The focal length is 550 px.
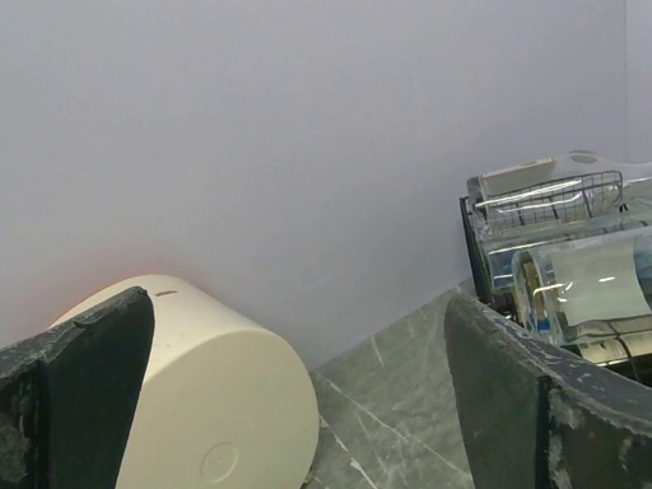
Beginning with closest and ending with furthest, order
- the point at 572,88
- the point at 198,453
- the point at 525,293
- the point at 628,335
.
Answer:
the point at 198,453, the point at 525,293, the point at 628,335, the point at 572,88

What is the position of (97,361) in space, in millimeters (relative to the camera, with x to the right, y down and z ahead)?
(-46, 24, 111)

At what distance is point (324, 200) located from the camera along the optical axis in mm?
670

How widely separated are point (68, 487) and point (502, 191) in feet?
2.016

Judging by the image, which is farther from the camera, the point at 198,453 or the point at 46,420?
the point at 198,453

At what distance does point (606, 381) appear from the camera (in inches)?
3.45

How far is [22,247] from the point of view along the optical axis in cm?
53.5

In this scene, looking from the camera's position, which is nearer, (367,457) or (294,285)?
(367,457)

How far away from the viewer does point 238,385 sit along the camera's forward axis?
468 millimetres

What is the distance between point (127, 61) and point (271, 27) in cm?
15.3

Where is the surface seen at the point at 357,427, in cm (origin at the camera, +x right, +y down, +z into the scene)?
(3.6, 21.0, 63.4)

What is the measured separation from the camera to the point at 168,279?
566 millimetres

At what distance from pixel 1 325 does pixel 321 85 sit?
0.422 meters

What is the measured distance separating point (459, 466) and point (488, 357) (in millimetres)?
499

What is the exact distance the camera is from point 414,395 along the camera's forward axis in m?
0.654

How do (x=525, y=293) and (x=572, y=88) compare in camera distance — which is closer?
(x=525, y=293)

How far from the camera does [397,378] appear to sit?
68.2cm

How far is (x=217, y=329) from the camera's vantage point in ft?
1.494

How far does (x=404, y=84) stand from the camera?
0.667 metres

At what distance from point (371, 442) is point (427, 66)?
448 mm

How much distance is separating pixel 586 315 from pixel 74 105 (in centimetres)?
52.0

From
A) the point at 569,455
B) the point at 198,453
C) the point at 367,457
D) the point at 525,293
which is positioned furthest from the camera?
the point at 367,457

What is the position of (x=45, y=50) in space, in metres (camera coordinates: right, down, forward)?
(-0.255, -0.176, 0.489)
